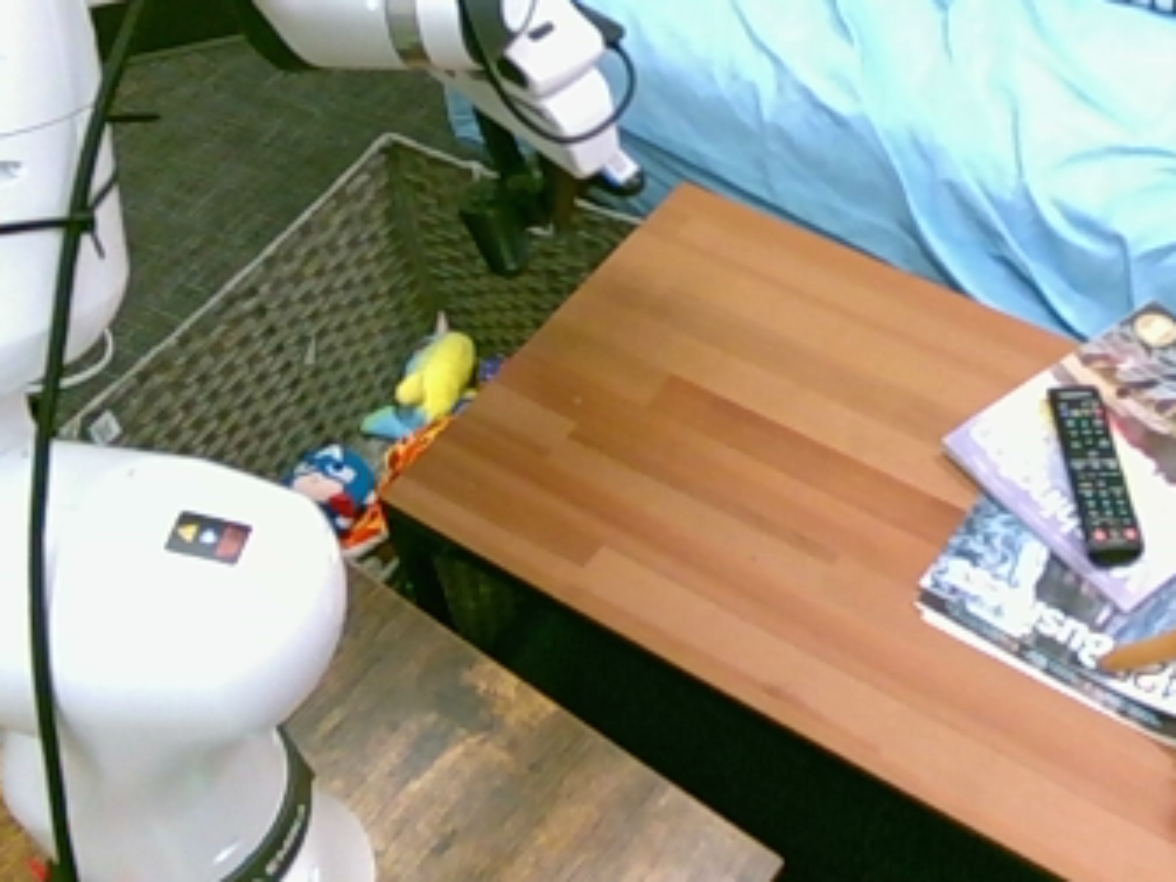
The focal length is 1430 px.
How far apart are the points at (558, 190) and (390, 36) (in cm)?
25.9
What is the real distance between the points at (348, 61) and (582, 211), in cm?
29.0
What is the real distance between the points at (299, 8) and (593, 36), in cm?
20.8
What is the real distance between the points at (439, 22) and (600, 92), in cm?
16.1
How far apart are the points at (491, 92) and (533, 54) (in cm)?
11.0
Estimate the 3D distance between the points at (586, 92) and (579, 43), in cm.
3.4
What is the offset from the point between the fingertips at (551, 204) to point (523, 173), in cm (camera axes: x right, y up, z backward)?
-2.2, 2.5, 0.5
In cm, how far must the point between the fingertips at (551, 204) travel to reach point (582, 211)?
3.6
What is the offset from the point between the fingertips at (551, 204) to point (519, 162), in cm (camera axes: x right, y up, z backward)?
-2.3, 3.3, 1.4
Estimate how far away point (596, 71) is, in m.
1.005
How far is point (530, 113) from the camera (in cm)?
104.8
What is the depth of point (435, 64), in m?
0.894
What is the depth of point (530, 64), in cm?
97.5
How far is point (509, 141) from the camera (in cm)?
113.3
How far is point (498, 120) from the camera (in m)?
1.117
